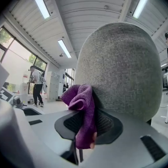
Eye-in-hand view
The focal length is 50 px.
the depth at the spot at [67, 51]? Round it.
Looks like 221 centimeters.
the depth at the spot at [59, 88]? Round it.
Looks like 387 centimeters.
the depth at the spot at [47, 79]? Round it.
Looks like 288 centimeters.
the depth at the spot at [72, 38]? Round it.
Looks like 181 centimeters.
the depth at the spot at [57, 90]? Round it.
Looks like 362 centimeters.
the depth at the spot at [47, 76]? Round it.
Looks like 291 centimeters.
